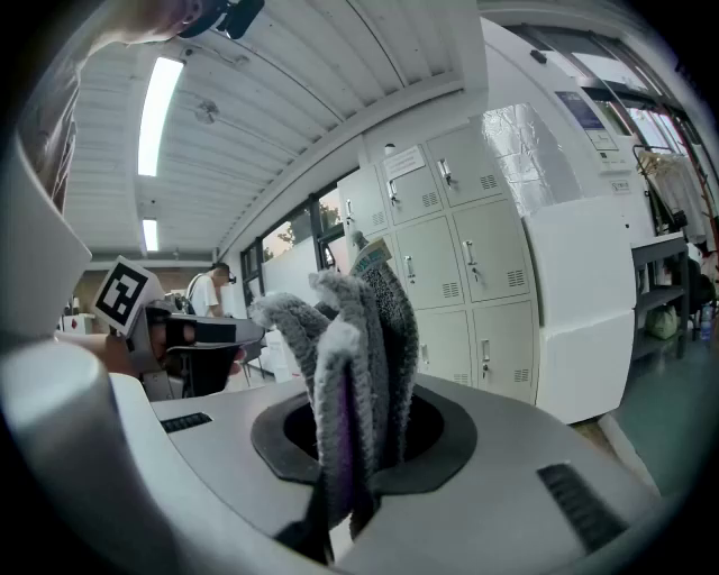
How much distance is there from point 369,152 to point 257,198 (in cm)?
205.1

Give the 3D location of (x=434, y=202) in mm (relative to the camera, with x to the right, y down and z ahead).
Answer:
(332, -407, 743)

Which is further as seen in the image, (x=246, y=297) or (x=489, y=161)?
(x=246, y=297)

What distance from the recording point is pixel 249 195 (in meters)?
2.26

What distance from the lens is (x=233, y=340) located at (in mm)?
146

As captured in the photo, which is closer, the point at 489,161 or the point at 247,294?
the point at 489,161

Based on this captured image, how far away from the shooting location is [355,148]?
1585mm

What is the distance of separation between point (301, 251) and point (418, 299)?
2.06 meters

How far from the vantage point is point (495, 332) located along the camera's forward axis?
2.040 ft

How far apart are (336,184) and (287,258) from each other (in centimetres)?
138.1

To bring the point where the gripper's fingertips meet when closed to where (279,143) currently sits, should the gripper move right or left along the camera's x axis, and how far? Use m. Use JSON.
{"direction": "left", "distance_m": 0.992}

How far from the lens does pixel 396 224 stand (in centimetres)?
85.3

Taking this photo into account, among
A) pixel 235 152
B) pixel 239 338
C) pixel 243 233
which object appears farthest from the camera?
pixel 243 233

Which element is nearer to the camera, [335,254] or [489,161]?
[489,161]

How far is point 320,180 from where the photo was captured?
2.01m

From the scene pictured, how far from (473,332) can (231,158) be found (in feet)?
9.39

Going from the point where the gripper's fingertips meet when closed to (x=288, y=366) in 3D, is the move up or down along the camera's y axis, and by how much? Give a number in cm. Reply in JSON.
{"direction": "down", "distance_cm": 80.0}

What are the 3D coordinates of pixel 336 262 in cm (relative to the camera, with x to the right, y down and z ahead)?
(-35.8, -30.1, 206.4)

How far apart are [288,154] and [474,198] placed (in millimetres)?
2206

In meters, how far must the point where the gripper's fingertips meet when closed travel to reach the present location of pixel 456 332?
0.76

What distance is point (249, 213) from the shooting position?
251.6 centimetres

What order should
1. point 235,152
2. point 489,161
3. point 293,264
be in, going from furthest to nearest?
point 293,264 → point 235,152 → point 489,161

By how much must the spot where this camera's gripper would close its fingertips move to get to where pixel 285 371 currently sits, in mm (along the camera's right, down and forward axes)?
(-856, 865, 1527)

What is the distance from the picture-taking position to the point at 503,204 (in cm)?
58.0

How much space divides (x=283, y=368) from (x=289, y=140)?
2.59 meters

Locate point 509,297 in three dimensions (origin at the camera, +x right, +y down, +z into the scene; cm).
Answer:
(60.7, 4.4, 59.1)

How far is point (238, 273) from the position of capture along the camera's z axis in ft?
11.37
